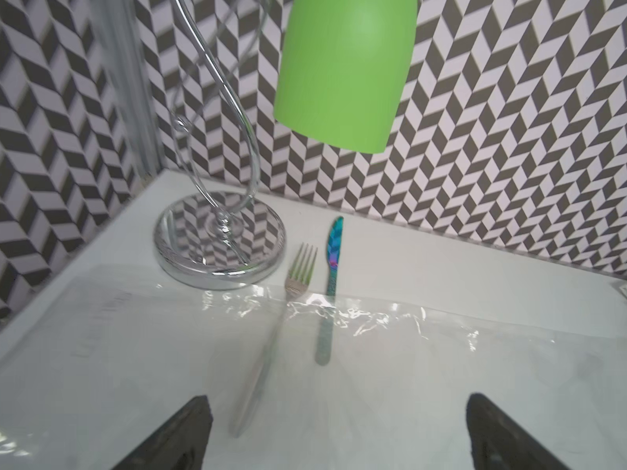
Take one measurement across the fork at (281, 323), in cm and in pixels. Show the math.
Real size ≈ 22.6 cm
Opposite edges: (238, 436), (311, 246)
Size in the image = √((311 − 238)² + (436 − 246)²) = 204 px
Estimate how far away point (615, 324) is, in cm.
41.2
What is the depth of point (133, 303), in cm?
25.8
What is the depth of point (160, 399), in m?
0.209
